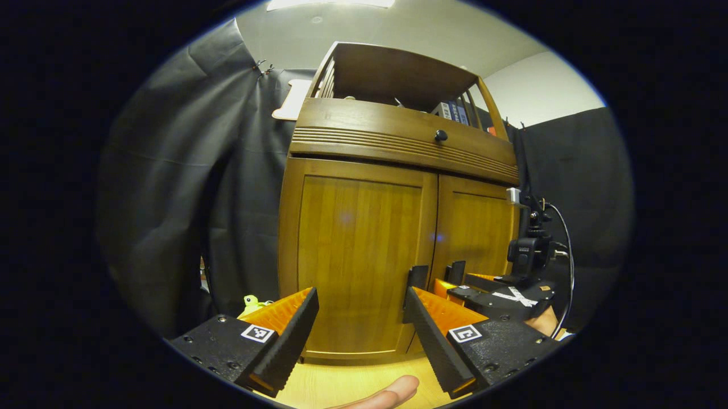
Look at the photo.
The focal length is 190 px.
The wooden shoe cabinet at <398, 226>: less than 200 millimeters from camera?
no
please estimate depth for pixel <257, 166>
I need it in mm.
I'd estimate 655 millimeters.
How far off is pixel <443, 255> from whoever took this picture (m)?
0.327 meters, roughly.
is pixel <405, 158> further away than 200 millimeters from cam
yes
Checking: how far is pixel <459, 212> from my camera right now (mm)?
It's 336 millimeters away.
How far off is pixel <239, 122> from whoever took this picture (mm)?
Its depth is about 560 millimeters.
